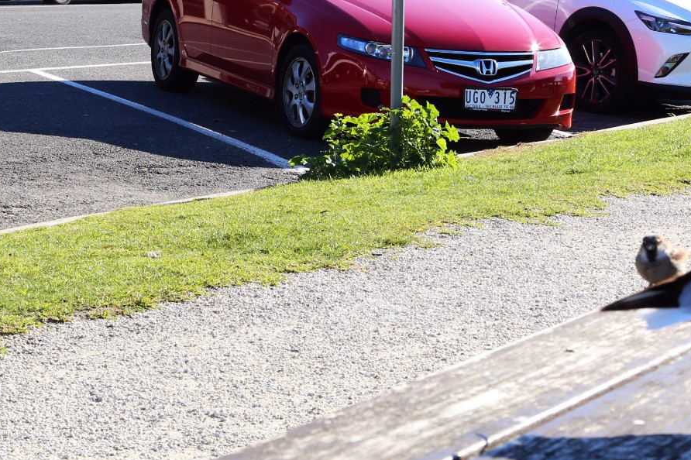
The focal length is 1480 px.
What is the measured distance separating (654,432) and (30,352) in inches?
126

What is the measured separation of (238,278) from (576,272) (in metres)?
1.39

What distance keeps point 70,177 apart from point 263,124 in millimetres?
2515

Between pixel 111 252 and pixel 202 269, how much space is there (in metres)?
0.56

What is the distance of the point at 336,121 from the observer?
923cm

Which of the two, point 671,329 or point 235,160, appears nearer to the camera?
point 671,329

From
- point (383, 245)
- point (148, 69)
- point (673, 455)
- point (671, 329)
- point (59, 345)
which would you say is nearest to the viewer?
point (673, 455)

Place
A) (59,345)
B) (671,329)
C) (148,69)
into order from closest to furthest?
(671,329)
(59,345)
(148,69)

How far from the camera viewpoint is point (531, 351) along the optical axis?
9.12 ft

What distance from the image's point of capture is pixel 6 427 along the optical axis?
174 inches

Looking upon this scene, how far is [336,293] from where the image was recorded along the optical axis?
229 inches

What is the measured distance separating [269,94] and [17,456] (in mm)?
7229

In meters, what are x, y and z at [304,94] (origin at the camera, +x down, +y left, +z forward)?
(-0.99, 0.30, 10.81)

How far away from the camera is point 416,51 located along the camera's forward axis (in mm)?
10290

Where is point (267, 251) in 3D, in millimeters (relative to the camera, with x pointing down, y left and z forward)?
(90, 333, 6438)

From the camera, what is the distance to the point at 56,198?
8.69 metres

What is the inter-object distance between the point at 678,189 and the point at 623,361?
552cm

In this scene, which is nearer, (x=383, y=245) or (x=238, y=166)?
(x=383, y=245)

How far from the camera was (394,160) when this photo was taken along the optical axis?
8.96 metres

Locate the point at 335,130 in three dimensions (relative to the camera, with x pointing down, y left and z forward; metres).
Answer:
(-0.61, 0.06, 9.13)

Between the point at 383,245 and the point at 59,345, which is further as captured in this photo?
the point at 383,245

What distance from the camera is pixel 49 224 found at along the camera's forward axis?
7.65 meters

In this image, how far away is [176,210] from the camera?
774 centimetres
